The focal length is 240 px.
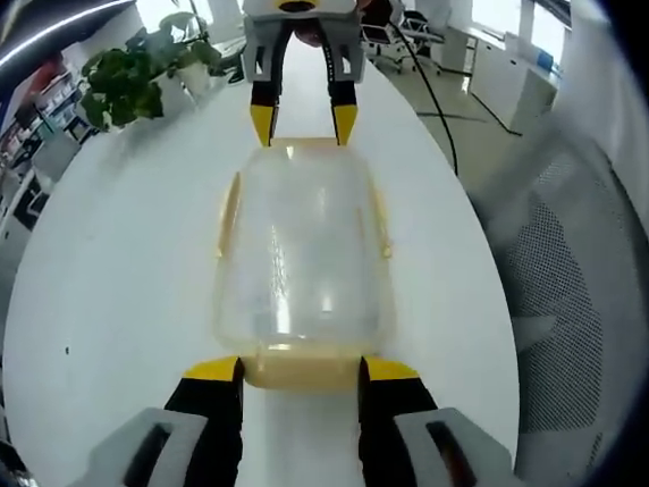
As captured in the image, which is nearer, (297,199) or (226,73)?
(297,199)

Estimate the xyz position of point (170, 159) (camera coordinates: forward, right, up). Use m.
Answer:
(0.371, -0.291, 0.162)

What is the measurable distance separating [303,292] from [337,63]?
7.57 inches

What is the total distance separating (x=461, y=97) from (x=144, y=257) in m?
2.825

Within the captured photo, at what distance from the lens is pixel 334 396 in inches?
6.78

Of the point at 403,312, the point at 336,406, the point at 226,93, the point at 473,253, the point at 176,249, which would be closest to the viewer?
the point at 336,406

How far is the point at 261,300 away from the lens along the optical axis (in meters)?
0.193

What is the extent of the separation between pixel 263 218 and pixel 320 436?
206 mm

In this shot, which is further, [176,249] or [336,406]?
[176,249]

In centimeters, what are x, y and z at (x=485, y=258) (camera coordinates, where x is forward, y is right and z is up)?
(22.3, 17.9, -1.6)

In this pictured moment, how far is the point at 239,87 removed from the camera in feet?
1.654

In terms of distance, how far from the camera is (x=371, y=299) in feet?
0.650

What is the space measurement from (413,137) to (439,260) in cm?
20.9

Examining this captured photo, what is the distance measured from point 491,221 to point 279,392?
1.003 feet

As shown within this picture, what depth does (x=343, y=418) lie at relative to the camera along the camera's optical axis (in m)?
0.162

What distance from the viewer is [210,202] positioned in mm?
295

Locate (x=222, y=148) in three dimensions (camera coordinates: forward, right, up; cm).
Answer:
(36.0, -17.1, 16.3)

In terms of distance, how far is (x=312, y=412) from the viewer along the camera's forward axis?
0.544 feet

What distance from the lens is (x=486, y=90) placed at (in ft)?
5.480

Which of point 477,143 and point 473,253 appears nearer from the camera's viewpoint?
point 473,253

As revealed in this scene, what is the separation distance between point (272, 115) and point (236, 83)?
520 millimetres

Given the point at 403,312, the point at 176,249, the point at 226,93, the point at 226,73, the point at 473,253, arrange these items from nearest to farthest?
the point at 403,312 → the point at 473,253 → the point at 176,249 → the point at 226,93 → the point at 226,73

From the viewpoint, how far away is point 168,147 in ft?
1.306
